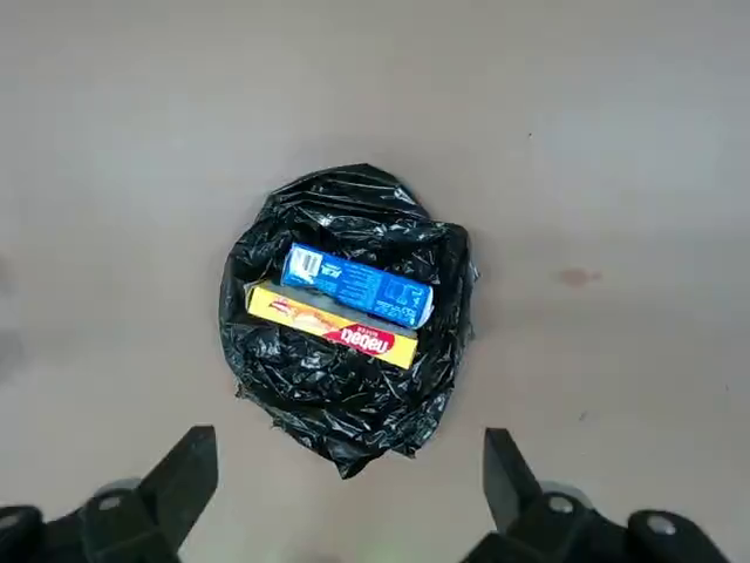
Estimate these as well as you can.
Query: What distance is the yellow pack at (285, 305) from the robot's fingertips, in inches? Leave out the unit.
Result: 14.8
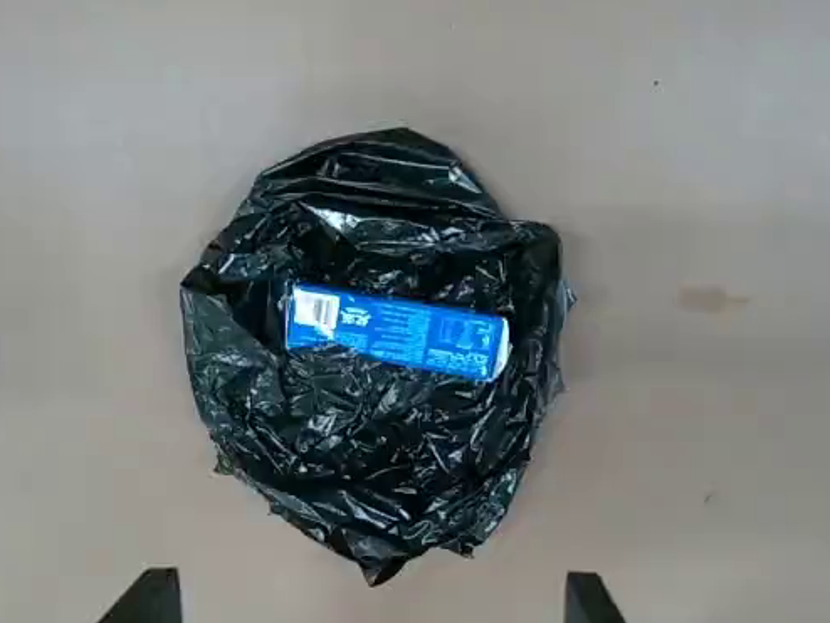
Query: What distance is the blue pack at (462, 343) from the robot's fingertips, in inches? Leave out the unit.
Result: 15.5
